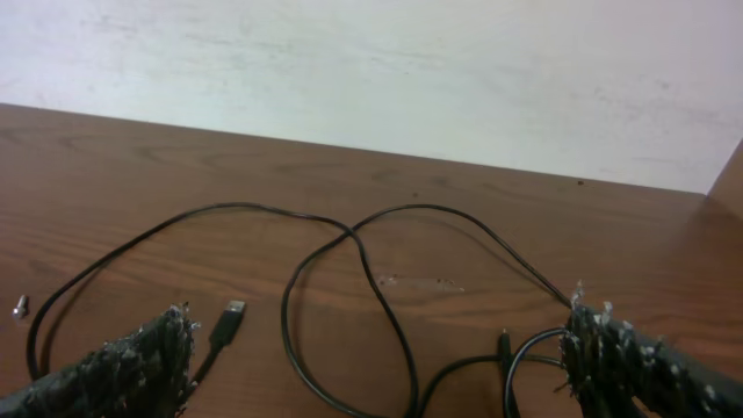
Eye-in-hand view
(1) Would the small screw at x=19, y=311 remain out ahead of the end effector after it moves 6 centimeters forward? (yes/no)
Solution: yes
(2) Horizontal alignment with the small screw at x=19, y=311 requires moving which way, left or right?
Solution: left
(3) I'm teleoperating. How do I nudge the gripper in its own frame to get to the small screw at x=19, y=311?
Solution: left: 26.1 centimeters, down: 11.5 centimeters and forward: 14.7 centimeters
